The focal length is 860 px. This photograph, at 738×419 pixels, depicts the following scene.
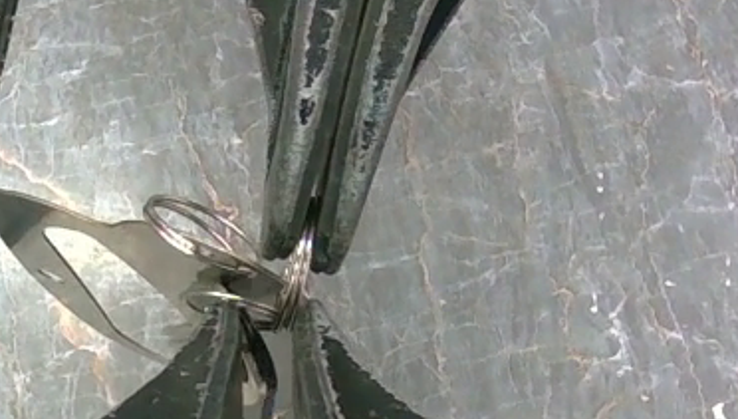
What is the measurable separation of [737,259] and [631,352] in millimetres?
79

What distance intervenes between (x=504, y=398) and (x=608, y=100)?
16.5 centimetres

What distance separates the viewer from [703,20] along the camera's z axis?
1.598 ft

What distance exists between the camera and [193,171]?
0.38 m

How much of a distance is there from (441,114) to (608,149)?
0.288 feet

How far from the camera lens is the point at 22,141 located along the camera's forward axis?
366 millimetres

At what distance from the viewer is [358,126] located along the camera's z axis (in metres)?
0.12

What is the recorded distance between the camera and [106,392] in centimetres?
34.5

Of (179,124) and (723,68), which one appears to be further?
(723,68)

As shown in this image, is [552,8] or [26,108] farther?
[552,8]

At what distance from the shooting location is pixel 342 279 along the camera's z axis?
1.270 feet

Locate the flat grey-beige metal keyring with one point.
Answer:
[76,261]

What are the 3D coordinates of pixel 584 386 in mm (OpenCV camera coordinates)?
(97, 81, 404)

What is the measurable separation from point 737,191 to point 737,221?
16mm

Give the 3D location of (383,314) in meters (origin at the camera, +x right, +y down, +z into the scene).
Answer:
(0.005, 0.047, 0.388)

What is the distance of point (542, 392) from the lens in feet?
1.30

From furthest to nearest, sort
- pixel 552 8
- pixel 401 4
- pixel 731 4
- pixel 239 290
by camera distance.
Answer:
pixel 731 4
pixel 552 8
pixel 239 290
pixel 401 4

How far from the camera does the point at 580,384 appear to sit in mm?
404
